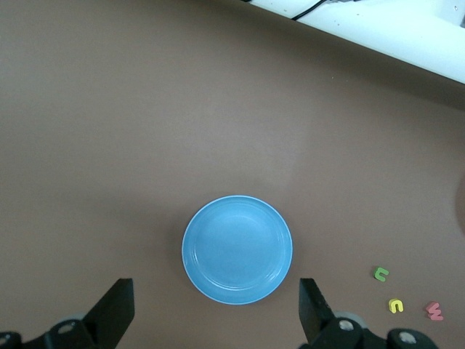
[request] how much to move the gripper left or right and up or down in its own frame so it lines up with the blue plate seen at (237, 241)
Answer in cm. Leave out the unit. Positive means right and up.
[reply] 1.6, -8.7
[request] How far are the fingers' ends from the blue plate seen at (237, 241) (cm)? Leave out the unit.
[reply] 36.2
